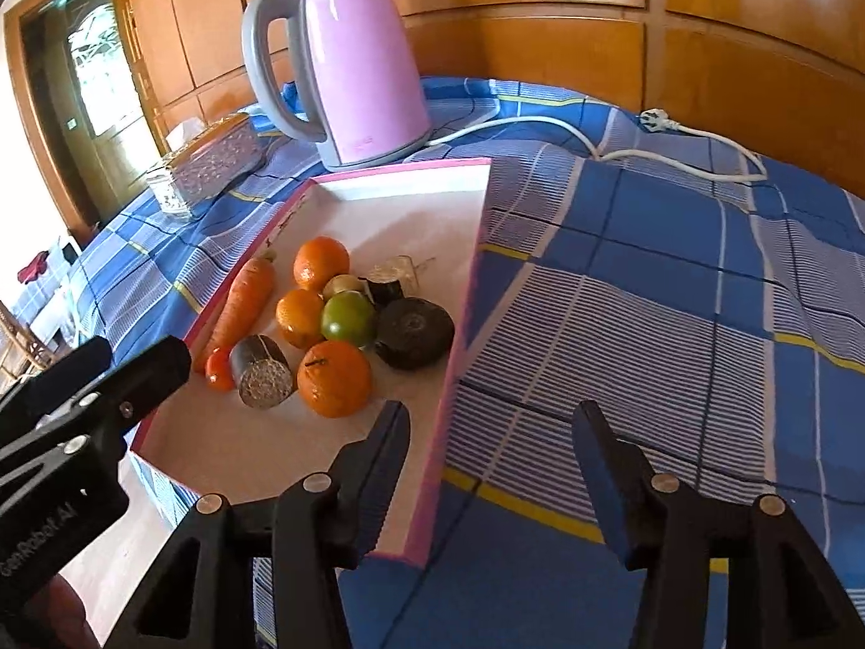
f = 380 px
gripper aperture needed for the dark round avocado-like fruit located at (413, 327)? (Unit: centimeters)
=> 4.0 cm
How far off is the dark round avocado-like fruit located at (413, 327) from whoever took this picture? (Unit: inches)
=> 7.5 in
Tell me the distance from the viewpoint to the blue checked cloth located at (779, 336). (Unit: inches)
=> 7.8 in
